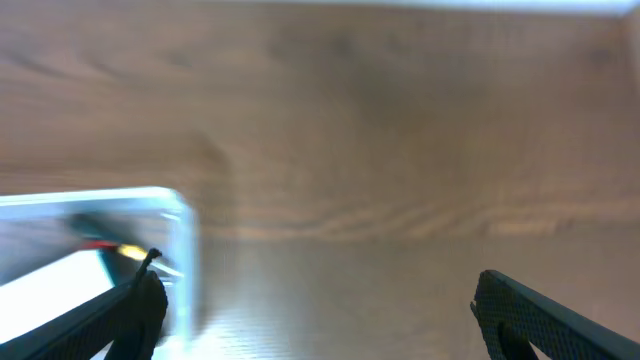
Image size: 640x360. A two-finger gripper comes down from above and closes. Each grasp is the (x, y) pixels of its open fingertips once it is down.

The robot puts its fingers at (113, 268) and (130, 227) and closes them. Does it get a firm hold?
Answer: No

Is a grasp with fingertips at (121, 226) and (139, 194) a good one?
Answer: No

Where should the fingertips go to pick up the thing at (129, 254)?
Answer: [[127, 265], [139, 238]]

